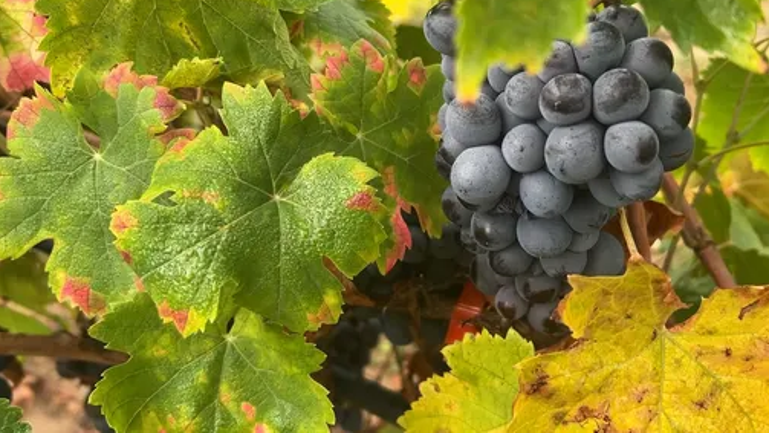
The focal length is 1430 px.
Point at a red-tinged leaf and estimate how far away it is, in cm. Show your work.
Pixel: (387, 123)
Edges: (346, 51), (442, 222)
Size in the image = √((442 − 346)² + (222 − 51)²) = 196 px
True size ≈ 5.3 cm
Distance from the camera = focal length × true size ÷ size in the image = 1430 × 5.3 ÷ 196 = 38.7 cm
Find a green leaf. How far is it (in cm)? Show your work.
Pixel: (254, 219)
Edges: (126, 256), (373, 176)
Size in the image = √((373 − 126)² + (256 − 176)²) = 260 px
True size ≈ 6.6 cm
Distance from the camera = focal length × true size ÷ size in the image = 1430 × 6.6 ÷ 260 = 36.3 cm
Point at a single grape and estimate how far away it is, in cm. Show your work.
Pixel: (575, 152)
Edges: (554, 175), (600, 126)
Size in the image = √((600 − 554)² + (175 − 126)²) = 67 px
True size ≈ 1.6 cm
Distance from the camera = focal length × true size ÷ size in the image = 1430 × 1.6 ÷ 67 = 34.1 cm
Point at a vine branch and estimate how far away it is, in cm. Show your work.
Pixel: (697, 234)
Edges: (665, 173), (728, 286)
Size in the image = √((728 − 665)² + (286 − 173)²) = 129 px
True size ≈ 4.0 cm
Distance from the camera = focal length × true size ÷ size in the image = 1430 × 4.0 ÷ 129 = 44.3 cm
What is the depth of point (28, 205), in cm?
37.3
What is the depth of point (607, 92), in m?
0.33
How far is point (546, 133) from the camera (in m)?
0.34
